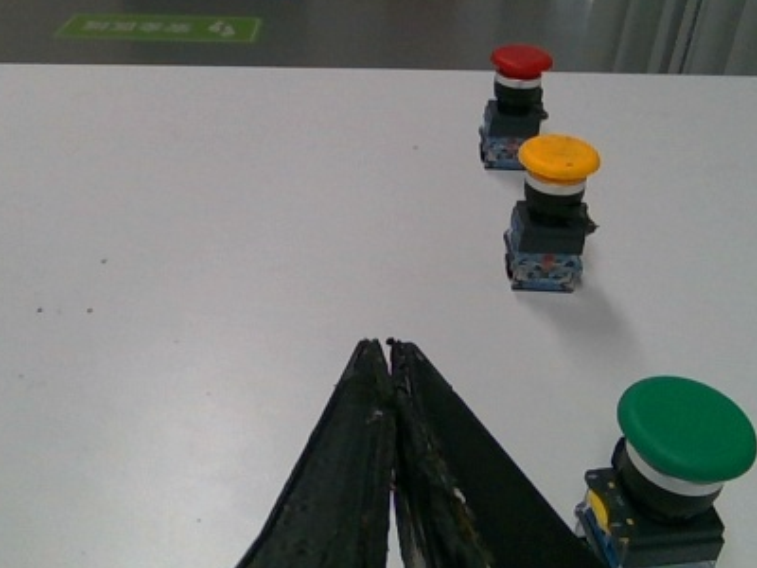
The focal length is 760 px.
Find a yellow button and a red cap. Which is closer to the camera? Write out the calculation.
Yellow button: at (557, 158), depth: about 35.2 cm
Red cap: at (519, 61), depth: about 46.0 cm
Depths: 35.2 < 46.0
Closer: yellow button
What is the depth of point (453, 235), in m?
0.430
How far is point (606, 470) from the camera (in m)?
0.239
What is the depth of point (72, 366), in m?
0.340
